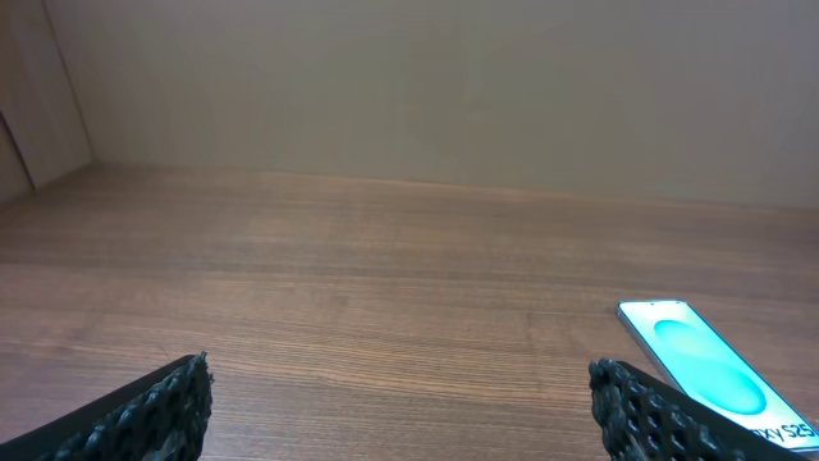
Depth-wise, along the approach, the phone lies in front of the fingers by 6.9 in.
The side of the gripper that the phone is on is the right.
